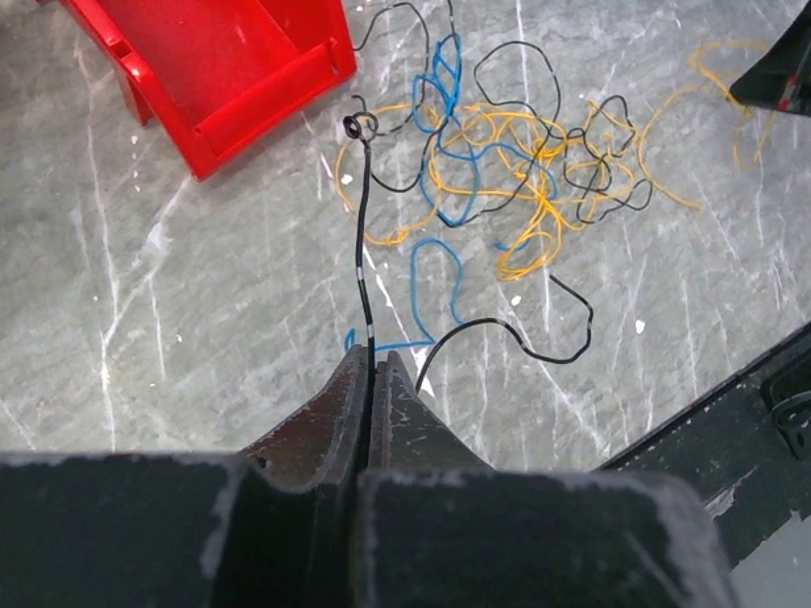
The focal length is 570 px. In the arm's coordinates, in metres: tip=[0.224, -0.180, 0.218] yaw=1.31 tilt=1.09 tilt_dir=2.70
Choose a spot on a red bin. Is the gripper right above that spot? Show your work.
Red bin: at (227, 46)
Where the gripper would land: (278, 379)
Error right in the picture ~ -0.043 m
Error up in the picture ~ 0.204 m
Picture right, in the arm's axes = (cos(yaw), sin(yaw)) = (cos(1.31), sin(1.31)) = (0.258, 0.966)
Picture up, in the arm's axes = (-sin(yaw), cos(yaw)) = (-0.966, 0.258)
Move = error right * picture right + error up * picture up = -0.043 * (0.258, 0.966) + 0.204 * (-0.966, 0.258) = (-0.208, 0.011) m
Goal = tip + move = (0.224, -0.180) + (-0.208, 0.011) = (0.016, -0.169) m
Distance to move = sqrt((-0.208)**2 + 0.011**2) = 0.208 m
Lined up (within 0.02 m)? 0.208 >= 0.02, so no
